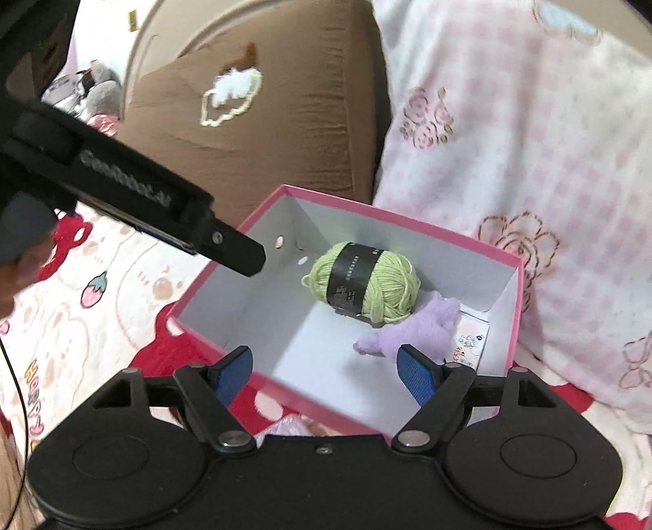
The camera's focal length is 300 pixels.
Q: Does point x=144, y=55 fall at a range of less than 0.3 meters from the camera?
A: No
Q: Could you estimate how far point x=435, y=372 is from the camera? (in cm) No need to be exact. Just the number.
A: 10
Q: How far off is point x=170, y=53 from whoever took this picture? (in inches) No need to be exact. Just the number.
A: 20
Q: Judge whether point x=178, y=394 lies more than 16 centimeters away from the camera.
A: No
